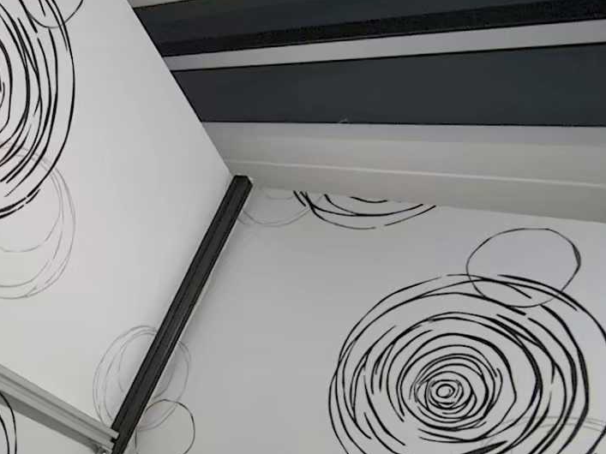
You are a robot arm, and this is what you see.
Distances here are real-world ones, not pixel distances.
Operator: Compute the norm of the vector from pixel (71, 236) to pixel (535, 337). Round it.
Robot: ~63 centimetres
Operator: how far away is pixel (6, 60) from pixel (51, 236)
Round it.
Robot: ~23 centimetres
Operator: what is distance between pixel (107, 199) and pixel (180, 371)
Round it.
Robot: ~32 centimetres
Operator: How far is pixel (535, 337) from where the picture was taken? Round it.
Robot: ~86 centimetres
